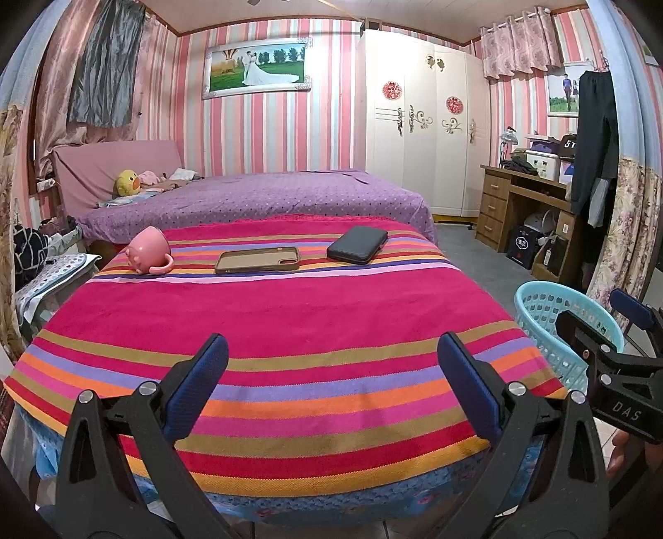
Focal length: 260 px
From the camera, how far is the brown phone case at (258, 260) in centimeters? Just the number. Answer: 44.9
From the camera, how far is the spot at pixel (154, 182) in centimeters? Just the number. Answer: 188.7
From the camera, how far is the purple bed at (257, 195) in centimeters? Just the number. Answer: 123.4
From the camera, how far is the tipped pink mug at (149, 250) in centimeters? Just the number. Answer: 37.6
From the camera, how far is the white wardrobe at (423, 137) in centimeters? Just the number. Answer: 235.5
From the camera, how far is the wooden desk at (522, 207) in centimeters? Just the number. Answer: 177.2
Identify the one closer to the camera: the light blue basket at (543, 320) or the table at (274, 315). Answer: table
